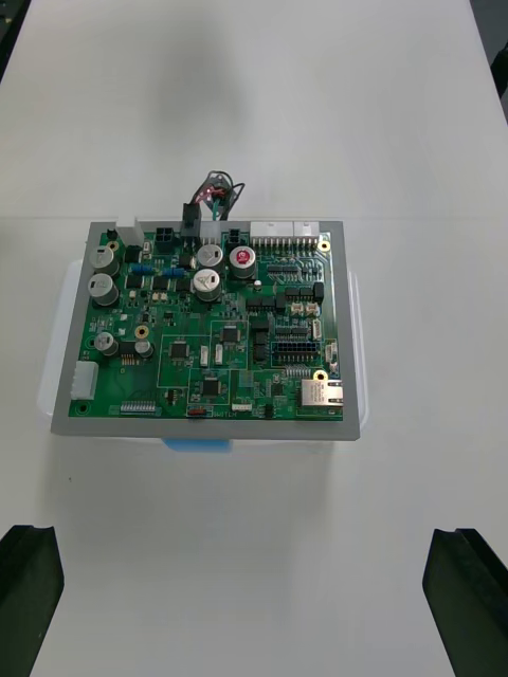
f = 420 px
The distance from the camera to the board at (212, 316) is 11.1 in.
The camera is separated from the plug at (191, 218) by 11.7 in.
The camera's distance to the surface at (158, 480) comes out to 15.0 in.
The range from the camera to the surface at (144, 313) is 11.2 in.
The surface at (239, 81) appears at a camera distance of 23.1 in.
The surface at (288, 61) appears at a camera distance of 23.7 in.
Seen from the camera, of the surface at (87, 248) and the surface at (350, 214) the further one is the surface at (350, 214).
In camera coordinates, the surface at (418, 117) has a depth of 21.5 in.
